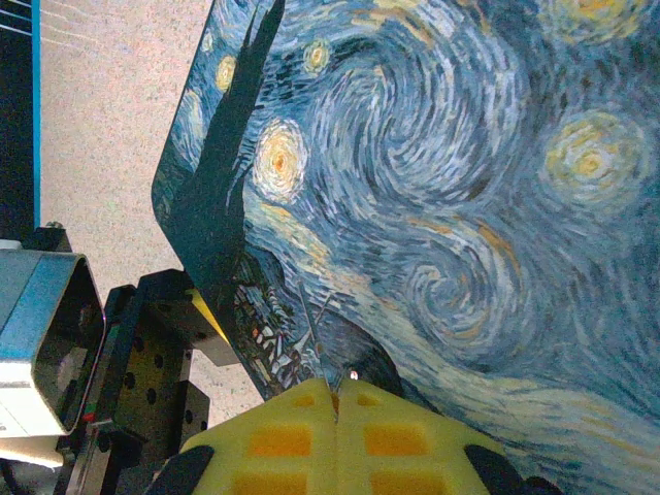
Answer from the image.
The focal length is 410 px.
[request] Guess how far the surface at (357, 428) is from the lens. (Unit: centimetres) Round it.
[reply] 7 cm
[request] How far is it from the surface at (357, 428) over to the surface at (566, 299), in centimetres? Round it.
[reply] 4 cm
[request] How much farther than the surface at (144, 335) is the surface at (43, 155) from the camera, in centimetres? Round it.
[reply] 36 cm
[request] Checking: how far is the surface at (372, 399) from my camera right now, in centimetres? Round it.
[reply] 8 cm
[request] At what distance from the camera does the surface at (131, 325) appear, in centimetres? Round it.
[reply] 16 cm
[request] Determine the distance from the surface at (131, 424) to the surface at (131, 325). (Unit: centimetres) Round it.
[reply] 4 cm
[request] How much distance lies between the surface at (144, 335) and the surface at (43, 155), point to point, in centimetres? Round it.
[reply] 50 cm
[request] How far does the surface at (131, 424) lie from the point of view of this shot, in centimetres? Round it.
[reply] 15 cm
